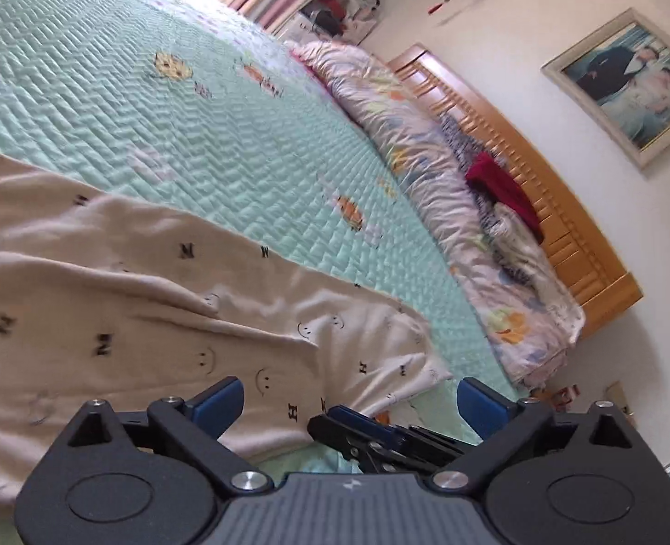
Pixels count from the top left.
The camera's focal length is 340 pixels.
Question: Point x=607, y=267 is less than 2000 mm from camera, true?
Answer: yes

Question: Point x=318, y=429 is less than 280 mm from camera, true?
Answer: yes

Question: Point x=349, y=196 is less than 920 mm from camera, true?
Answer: yes

